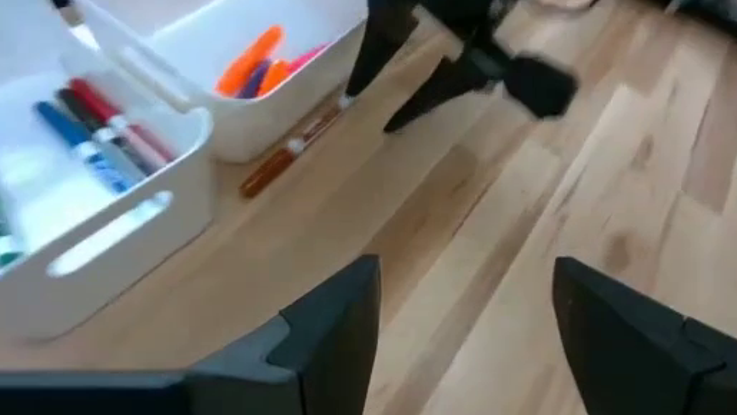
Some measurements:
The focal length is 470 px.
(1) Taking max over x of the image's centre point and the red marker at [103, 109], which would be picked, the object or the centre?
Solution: The centre
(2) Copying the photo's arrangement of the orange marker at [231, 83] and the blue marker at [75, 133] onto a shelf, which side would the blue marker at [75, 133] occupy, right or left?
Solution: Left
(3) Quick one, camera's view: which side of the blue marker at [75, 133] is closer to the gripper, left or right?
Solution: Right
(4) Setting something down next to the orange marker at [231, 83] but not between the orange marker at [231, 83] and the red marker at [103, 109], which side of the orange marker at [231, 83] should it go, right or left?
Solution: Right
